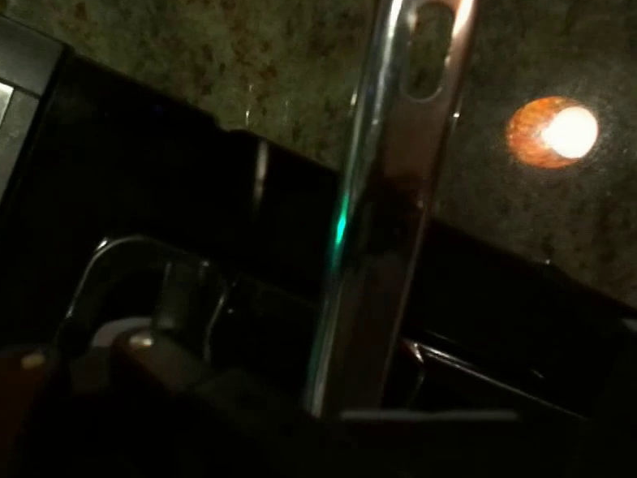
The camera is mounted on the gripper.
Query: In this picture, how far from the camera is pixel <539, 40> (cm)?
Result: Roughly 33 centimeters.
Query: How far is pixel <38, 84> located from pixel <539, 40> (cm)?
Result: Roughly 26 centimeters.
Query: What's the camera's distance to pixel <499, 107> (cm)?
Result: Roughly 33 centimeters.
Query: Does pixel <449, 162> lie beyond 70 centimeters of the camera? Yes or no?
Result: No.
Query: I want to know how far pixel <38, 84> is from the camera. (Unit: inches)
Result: Roughly 11 inches.
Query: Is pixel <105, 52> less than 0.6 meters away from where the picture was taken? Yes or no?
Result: Yes.
